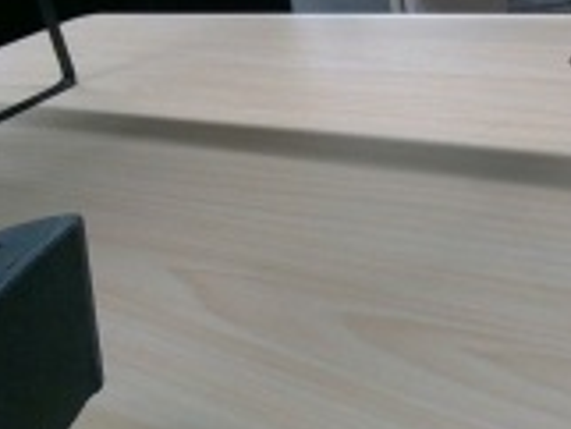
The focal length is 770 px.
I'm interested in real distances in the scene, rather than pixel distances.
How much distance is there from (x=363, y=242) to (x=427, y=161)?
74 millimetres

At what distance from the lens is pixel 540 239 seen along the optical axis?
28.6cm

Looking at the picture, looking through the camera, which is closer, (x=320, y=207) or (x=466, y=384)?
(x=466, y=384)

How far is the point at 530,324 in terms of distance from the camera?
0.243m

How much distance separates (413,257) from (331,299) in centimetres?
3.8

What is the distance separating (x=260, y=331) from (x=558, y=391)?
101 millimetres

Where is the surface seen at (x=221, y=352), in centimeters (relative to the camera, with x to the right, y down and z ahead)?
(-2.0, 4.5, 26.1)

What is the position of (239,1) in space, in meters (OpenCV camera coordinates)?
(-0.082, -0.395, 1.444)

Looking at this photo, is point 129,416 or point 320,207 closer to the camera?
point 129,416

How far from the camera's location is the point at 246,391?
240 millimetres

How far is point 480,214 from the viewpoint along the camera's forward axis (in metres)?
0.308

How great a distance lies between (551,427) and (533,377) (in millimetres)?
19

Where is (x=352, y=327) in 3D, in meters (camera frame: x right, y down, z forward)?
(0.023, 0.038, 0.259)

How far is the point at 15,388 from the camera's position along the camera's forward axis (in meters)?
0.080

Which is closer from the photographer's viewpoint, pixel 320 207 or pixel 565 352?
pixel 565 352

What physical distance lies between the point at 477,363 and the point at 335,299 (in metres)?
0.061

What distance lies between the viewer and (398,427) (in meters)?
0.215

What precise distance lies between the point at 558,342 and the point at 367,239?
96mm

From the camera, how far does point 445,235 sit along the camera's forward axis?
299 millimetres

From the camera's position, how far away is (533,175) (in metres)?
0.330

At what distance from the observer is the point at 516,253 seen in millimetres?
279
